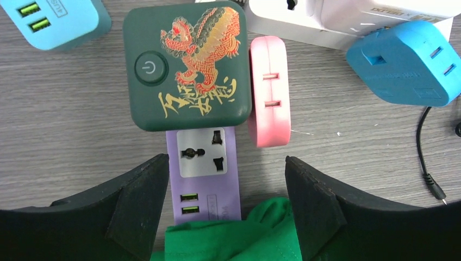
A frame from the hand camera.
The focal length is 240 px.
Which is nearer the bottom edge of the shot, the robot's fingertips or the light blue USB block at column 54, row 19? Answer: the robot's fingertips
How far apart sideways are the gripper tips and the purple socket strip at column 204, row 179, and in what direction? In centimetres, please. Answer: left by 1.6 cm
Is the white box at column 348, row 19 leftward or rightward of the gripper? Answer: right
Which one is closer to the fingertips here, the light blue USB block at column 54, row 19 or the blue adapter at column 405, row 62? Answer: the blue adapter
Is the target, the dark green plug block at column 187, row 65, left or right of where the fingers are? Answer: left
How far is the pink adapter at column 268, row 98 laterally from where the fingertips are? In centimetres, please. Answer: right by 2.0 cm
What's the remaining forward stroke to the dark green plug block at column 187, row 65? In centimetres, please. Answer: 0.7 cm
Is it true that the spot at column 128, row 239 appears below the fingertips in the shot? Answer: yes
